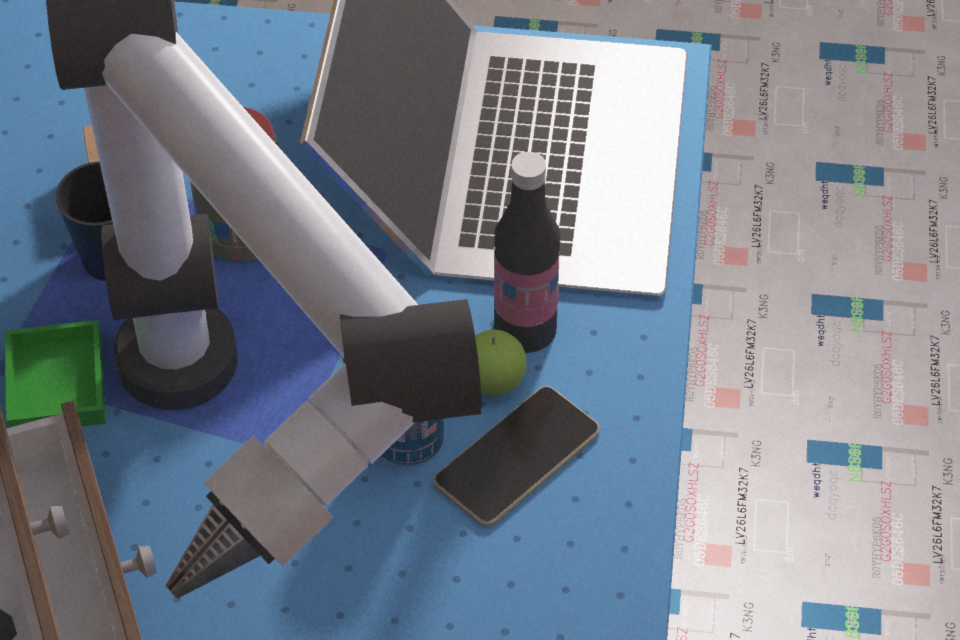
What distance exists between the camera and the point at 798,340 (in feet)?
10.10

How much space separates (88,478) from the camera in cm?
190.9

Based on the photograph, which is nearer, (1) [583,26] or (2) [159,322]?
(2) [159,322]

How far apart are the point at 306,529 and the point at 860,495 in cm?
148.6

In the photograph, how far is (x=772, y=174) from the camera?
128.78 inches

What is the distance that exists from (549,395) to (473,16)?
1518 mm

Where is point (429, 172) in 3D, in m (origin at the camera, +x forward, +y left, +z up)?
(2.196, 0.050, 0.146)

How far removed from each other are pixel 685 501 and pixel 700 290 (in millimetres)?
359

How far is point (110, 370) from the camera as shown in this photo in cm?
209.5

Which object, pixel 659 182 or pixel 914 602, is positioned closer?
pixel 659 182

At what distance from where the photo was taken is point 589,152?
2.25 m

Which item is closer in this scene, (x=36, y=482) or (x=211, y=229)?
(x=36, y=482)

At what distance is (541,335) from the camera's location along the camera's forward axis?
6.862 ft

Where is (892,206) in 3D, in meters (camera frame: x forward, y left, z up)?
(3.231, -0.599, 0.165)

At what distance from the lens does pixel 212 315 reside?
209.1cm

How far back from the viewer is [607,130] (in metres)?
2.27

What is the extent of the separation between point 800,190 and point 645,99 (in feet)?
3.28
